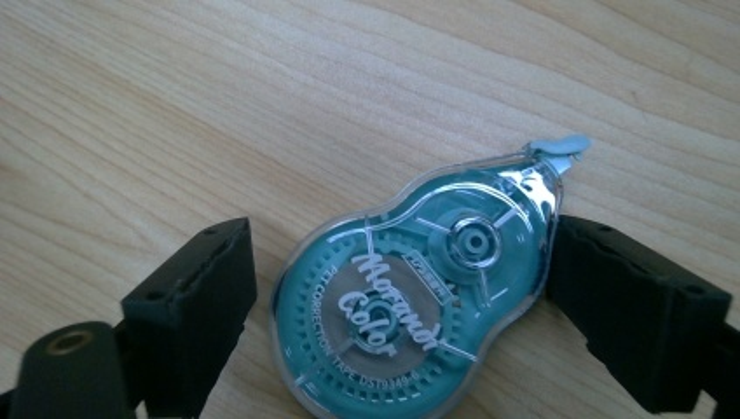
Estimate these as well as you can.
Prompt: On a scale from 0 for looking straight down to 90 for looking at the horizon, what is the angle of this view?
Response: 10 degrees.

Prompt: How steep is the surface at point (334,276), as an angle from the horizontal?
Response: 6 degrees.

